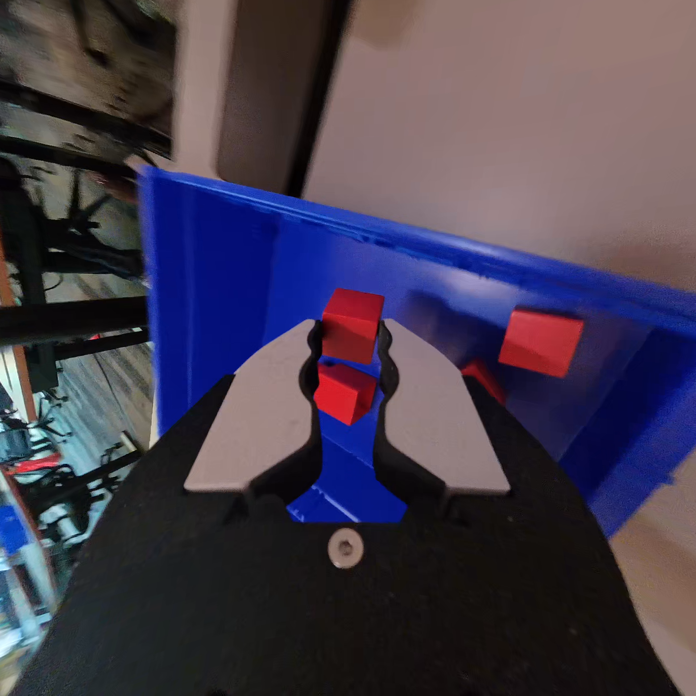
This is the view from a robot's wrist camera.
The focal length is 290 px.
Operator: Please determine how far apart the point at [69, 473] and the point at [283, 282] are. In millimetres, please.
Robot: 3453 mm
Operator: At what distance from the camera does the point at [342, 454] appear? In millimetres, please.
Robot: 271 mm
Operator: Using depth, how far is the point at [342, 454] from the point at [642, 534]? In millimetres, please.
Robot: 204 mm
